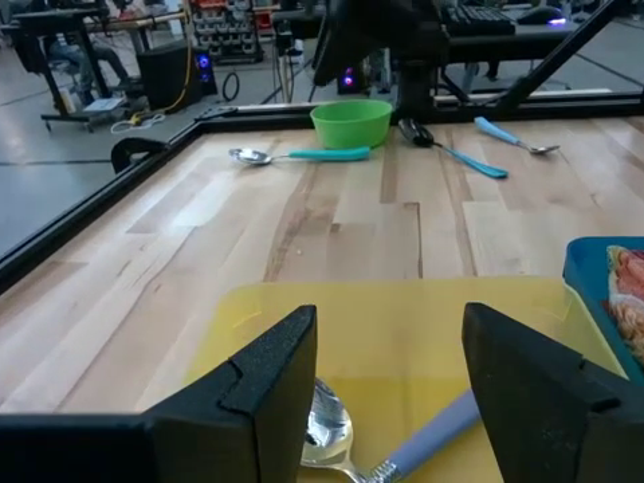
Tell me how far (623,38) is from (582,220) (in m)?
4.64

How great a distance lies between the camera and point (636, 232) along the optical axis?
367mm

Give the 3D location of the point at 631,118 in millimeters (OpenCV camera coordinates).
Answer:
(469, -186, 624)

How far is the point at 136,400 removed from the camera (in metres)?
0.28

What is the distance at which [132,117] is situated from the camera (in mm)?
4316

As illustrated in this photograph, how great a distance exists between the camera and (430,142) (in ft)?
1.98

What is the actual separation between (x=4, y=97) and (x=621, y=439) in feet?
21.69

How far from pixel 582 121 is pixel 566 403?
70.9 cm

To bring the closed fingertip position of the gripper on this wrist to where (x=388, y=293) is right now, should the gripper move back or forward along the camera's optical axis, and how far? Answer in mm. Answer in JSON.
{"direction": "forward", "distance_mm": 142}

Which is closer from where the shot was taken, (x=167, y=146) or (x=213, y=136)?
(x=167, y=146)

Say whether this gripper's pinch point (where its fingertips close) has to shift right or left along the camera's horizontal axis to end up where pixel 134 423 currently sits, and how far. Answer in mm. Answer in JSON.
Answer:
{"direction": "left", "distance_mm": 33}

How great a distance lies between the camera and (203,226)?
1.546 feet

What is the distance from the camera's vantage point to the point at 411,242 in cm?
39.7

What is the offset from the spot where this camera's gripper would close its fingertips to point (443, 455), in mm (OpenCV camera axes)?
(44, 89, 107)

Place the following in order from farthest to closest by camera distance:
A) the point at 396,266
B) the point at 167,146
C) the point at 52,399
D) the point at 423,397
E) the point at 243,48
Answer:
the point at 243,48
the point at 167,146
the point at 396,266
the point at 52,399
the point at 423,397

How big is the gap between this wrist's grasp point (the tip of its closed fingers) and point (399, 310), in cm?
15.1

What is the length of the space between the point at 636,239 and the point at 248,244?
0.32m

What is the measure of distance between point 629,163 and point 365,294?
17.15 inches

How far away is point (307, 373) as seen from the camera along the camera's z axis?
0.305 feet

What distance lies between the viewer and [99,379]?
0.967ft

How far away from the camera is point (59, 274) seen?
41.7 cm

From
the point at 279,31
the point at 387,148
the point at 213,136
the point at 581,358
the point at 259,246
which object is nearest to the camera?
the point at 581,358

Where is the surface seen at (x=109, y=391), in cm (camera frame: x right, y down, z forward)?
(-13.6, 9.6, 28.5)

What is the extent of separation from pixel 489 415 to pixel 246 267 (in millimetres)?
322

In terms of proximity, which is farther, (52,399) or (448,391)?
(52,399)

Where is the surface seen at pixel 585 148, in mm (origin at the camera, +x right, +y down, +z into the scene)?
(346, -123, 546)
